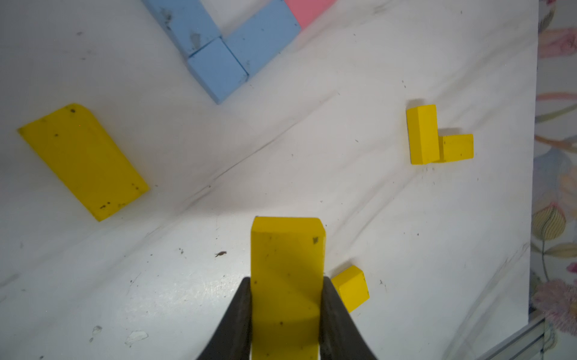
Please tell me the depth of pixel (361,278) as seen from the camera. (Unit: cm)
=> Approx. 19.6cm.
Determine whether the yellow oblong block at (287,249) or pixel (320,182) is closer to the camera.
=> The yellow oblong block at (287,249).
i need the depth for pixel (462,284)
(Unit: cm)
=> Approx. 28.7cm.
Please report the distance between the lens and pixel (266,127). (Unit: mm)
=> Approx. 171mm.
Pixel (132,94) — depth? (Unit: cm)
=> Approx. 13.6cm.
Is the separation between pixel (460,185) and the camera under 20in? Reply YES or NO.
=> YES.
